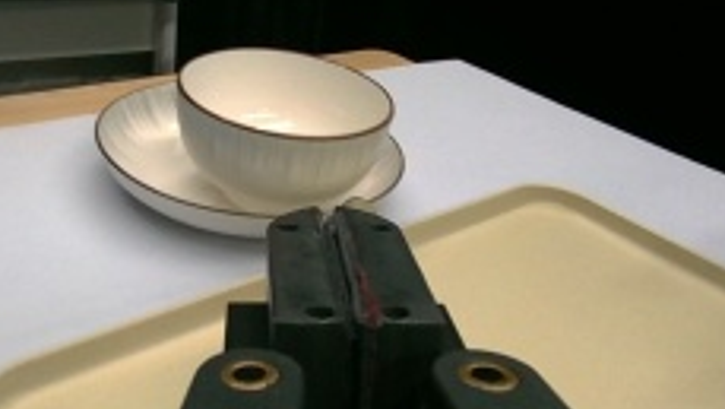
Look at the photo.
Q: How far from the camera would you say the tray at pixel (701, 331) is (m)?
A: 0.368
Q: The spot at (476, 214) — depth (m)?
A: 0.416
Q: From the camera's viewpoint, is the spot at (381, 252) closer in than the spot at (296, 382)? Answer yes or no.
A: no
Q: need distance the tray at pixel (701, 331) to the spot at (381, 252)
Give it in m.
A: 0.319
